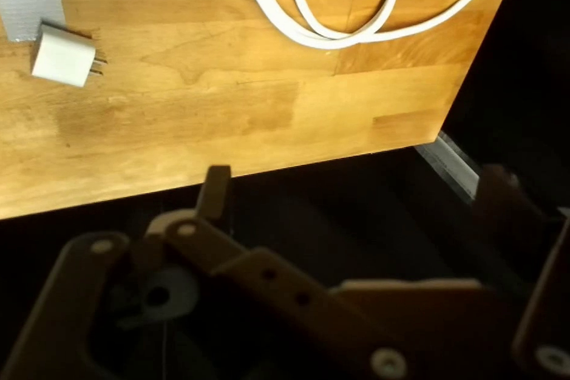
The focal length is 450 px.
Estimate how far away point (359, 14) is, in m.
0.50
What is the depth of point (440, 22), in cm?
53.8
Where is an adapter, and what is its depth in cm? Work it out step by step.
Location: (64, 56)
Opposite edges: (60, 83), (72, 32)
Size in the image = sqrt((72 - 60)**2 + (83 - 32)**2) = 52 px
Physical size ~ 4.6 cm
Distance = focal length * physical size / size in the image = 450 * 4.6 / 52 = 39.8 cm
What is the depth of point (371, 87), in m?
0.58
